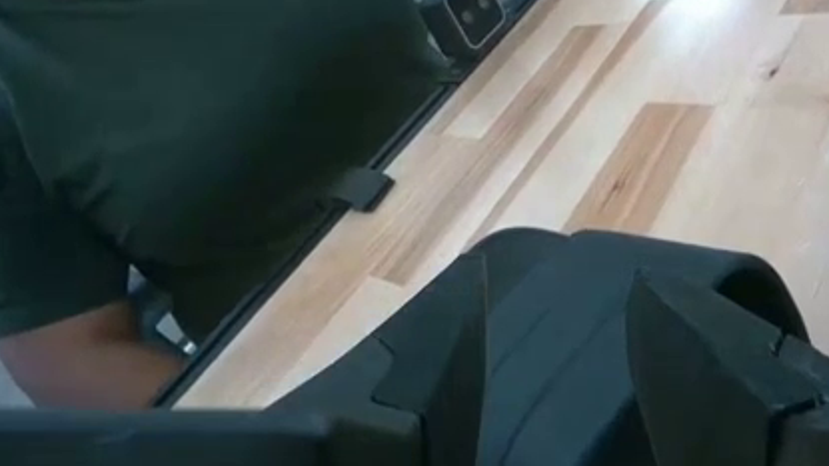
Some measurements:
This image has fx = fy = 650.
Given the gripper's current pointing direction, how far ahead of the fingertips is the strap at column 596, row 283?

63 mm.

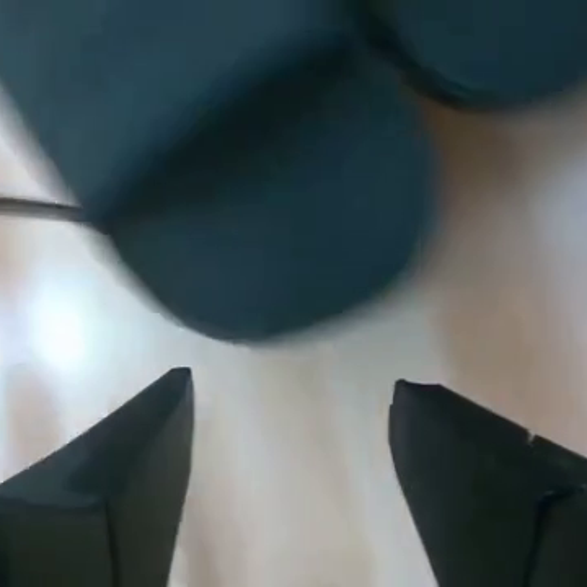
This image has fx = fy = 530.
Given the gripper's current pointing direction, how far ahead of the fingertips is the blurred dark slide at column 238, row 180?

46 mm.

